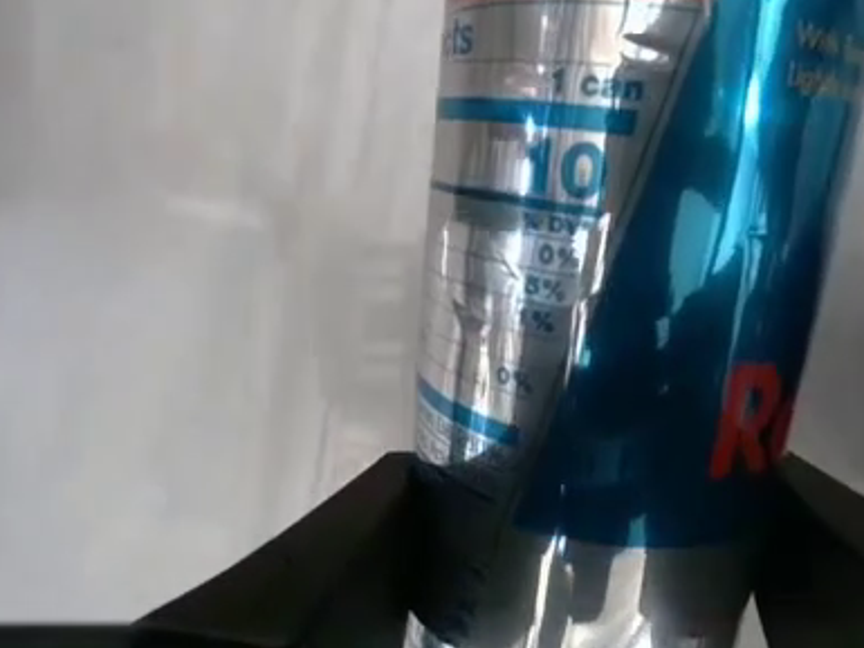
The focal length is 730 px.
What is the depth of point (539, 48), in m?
0.069
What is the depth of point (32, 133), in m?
0.123
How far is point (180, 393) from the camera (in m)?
0.134
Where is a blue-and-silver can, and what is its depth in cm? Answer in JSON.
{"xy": [656, 66], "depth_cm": 6.6}
